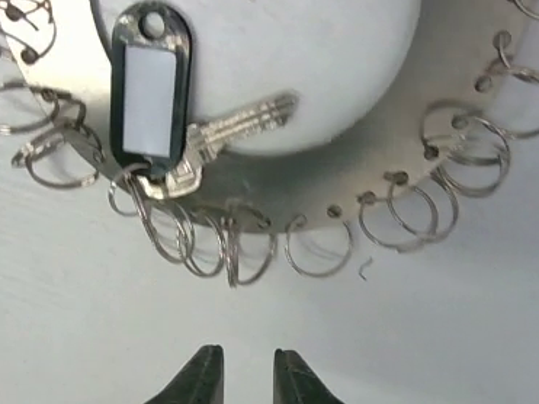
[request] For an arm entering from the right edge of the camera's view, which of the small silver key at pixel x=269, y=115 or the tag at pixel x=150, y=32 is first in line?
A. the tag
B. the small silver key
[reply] B
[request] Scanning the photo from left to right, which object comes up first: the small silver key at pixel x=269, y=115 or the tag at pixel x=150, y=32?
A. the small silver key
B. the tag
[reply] B
